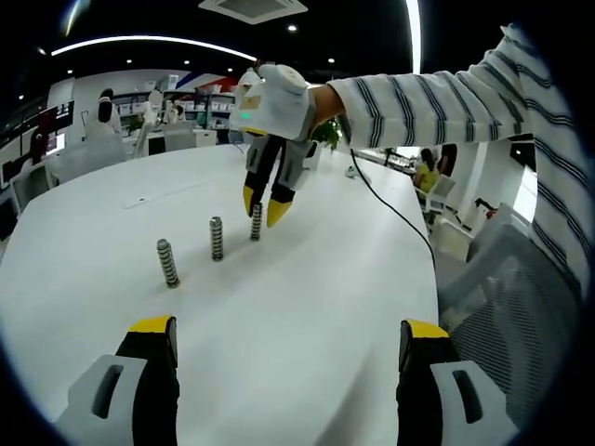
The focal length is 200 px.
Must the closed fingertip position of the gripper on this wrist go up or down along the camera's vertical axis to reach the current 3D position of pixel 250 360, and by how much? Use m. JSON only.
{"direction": "down", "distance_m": 0.053}

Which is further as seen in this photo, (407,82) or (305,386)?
(407,82)

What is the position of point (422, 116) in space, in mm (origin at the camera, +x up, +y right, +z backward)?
(149, 167, -182)

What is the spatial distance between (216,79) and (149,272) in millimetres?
6714

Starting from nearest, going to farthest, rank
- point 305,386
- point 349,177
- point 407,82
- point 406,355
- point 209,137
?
1. point 406,355
2. point 305,386
3. point 407,82
4. point 349,177
5. point 209,137

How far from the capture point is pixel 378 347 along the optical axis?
6.48 inches

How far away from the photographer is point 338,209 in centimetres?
46.7

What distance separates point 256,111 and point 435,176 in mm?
2641

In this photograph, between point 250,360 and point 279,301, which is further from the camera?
point 279,301

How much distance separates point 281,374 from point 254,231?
20.8 cm

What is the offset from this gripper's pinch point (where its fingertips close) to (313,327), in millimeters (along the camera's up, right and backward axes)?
(-39, 17, -66)

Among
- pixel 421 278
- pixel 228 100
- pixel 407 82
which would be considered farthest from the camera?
pixel 228 100

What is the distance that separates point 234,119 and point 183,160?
27.64 inches

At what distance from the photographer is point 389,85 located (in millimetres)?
173

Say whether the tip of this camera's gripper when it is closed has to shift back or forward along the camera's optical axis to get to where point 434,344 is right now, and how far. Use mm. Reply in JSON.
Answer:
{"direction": "back", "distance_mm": 50}

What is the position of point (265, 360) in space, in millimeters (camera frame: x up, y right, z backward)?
(-111, -24, -143)

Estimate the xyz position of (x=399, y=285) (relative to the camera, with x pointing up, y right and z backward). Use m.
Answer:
(-0.081, 0.158, -0.254)

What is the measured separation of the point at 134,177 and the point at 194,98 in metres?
4.199

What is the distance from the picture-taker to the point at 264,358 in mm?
145

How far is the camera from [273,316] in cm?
18.6

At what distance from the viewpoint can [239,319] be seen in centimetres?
17.5

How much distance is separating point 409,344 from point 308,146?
0.208m

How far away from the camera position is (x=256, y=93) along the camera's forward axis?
0.148m

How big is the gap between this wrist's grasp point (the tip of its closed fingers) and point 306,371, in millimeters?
67

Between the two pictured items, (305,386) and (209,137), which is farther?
(209,137)

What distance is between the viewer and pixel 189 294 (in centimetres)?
18.7

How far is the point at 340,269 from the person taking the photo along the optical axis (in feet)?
0.885
